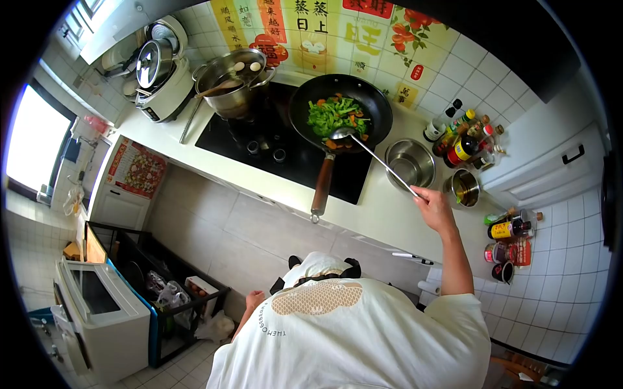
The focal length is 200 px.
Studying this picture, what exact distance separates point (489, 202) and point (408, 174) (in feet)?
1.313

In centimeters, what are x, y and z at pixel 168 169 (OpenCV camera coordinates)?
(-129.5, -28.7, 145.1)

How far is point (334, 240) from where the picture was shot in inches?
52.77

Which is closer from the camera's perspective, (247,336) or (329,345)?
(329,345)

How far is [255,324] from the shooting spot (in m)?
0.253

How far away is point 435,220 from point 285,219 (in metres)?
1.093

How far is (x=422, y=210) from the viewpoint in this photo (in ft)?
1.206

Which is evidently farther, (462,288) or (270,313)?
(462,288)

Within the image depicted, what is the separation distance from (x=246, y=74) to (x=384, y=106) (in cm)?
54.6

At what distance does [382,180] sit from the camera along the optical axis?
674 mm

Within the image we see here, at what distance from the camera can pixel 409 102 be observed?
644mm

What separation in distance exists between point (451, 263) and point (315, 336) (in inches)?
11.57

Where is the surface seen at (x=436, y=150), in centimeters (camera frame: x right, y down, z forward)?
(49.6, -20.5, 66.7)

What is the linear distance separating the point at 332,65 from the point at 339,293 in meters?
0.751

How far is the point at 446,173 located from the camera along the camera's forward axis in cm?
65.3

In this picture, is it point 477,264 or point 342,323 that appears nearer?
point 342,323

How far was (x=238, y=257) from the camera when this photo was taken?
133.6cm

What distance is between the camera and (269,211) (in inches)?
53.75

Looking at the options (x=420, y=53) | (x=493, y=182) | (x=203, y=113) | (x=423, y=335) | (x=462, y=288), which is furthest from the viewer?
(x=203, y=113)

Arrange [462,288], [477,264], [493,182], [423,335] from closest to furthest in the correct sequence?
1. [423,335]
2. [462,288]
3. [493,182]
4. [477,264]

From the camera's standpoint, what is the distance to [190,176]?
4.740 feet

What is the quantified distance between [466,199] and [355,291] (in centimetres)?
67.1

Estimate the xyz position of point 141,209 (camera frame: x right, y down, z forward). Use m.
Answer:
(-1.507, 0.072, 1.278)
